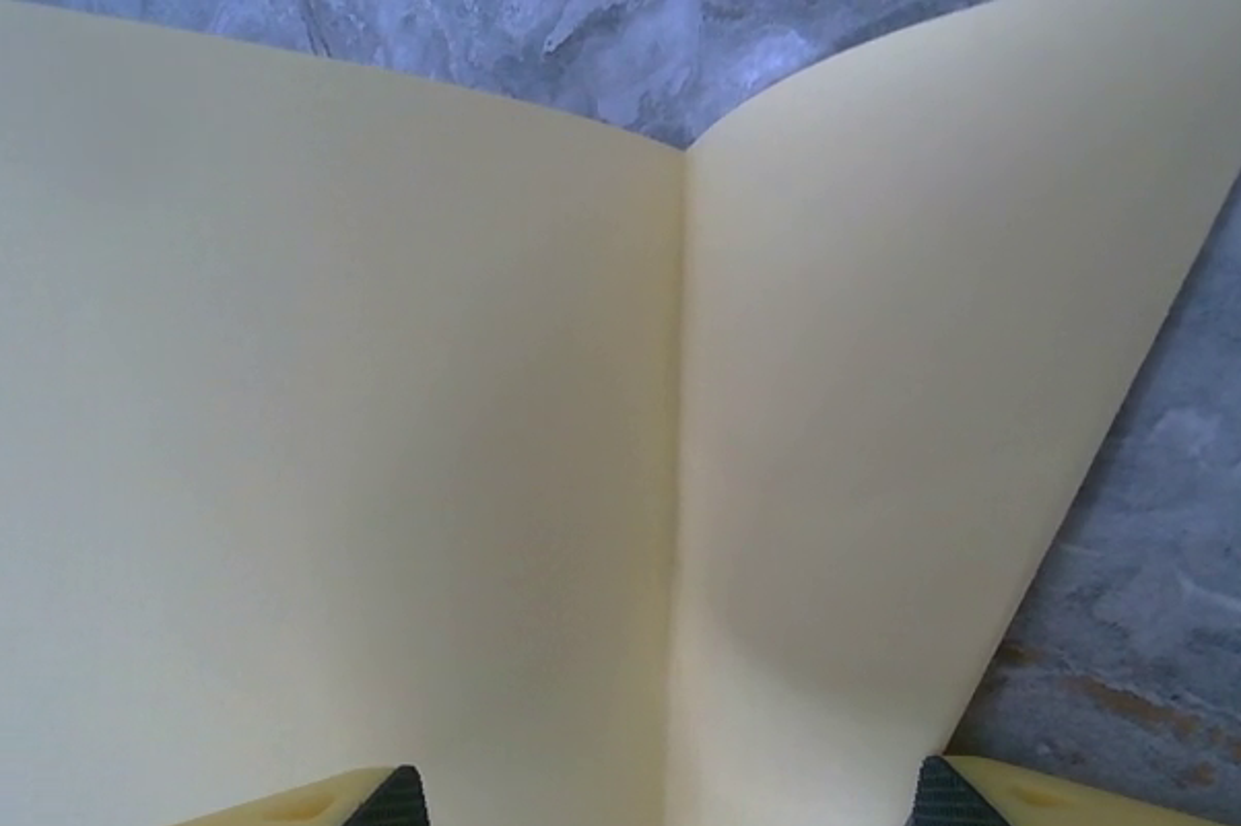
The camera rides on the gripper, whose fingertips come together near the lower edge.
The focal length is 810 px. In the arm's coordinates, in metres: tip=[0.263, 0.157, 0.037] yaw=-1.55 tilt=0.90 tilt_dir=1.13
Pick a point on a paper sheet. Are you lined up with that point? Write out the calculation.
Paper sheet: at (945, 231)
Where the gripper would land, going straight down: (801, 743)
Offset right in the picture ≈ 0.021 m
Offset up in the picture ≈ 0.064 m
Picture right, in the arm's axes = (cos(yaw), sin(yaw)) = (cos(-1.55), sin(-1.55)) = (0.021, -1.000)
Picture up, in the arm's axes = (-sin(yaw), cos(yaw)) = (1.000, 0.021)
Move = offset right × picture right + offset up × picture up = 0.021 × (0.021, -1.000) + 0.064 × (1.000, 0.021) = (0.064, -0.020) m
Goal = tip + move = (0.263, 0.157) + (0.064, -0.020) = (0.327, 0.137) m
Length of the move = √(0.064² + (-0.020)²) = 0.067 m
Lined up (within 0.02 m)? 0.067 ≥ 0.02, so no
